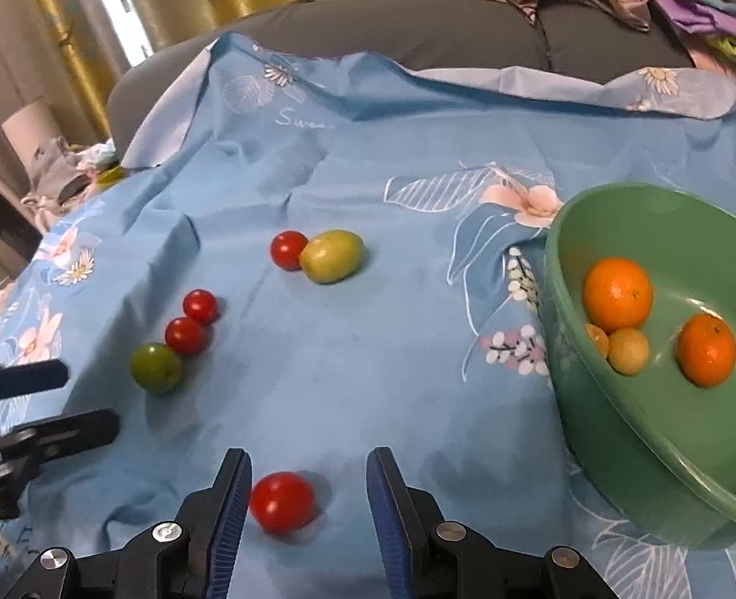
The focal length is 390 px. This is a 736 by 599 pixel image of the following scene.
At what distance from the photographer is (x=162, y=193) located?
0.451 meters

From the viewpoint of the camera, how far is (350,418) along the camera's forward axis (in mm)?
198

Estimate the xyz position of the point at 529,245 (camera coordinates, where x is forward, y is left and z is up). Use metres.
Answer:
(0.233, -0.103, 0.037)

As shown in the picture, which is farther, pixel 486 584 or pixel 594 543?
pixel 594 543

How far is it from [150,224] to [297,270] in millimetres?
195

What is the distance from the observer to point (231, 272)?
1.014 ft

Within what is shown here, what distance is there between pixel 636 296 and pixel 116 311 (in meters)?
0.347

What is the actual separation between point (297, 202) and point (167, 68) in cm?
48.1

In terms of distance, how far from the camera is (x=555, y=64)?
0.462 metres

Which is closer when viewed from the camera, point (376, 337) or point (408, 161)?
point (376, 337)

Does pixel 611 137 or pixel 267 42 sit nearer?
pixel 611 137

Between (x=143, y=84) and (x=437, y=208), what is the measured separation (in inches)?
23.74

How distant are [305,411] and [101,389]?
0.146 metres

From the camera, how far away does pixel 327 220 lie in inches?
12.65

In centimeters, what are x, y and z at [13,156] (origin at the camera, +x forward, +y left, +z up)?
(93.5, 126.2, 61.0)

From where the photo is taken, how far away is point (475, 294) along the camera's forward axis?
241 millimetres

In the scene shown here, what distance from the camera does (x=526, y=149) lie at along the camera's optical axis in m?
0.376

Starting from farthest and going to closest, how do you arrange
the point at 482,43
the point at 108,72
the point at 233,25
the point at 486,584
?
1. the point at 108,72
2. the point at 233,25
3. the point at 482,43
4. the point at 486,584

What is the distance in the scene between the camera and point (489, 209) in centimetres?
26.1

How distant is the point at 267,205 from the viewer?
0.324 metres

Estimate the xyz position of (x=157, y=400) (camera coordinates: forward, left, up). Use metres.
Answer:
(0.223, 0.138, -0.064)

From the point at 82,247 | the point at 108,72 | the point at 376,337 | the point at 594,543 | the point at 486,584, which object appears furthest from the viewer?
the point at 108,72

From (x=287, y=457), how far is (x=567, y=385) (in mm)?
139
